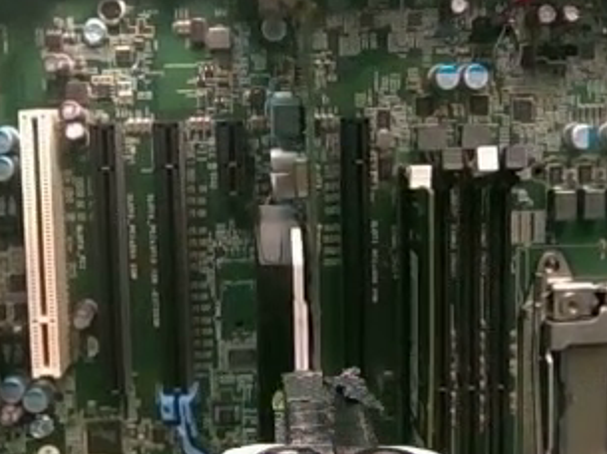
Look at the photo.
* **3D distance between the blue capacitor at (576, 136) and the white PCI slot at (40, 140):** 172 mm
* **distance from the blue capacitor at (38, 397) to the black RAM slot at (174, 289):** 57 mm
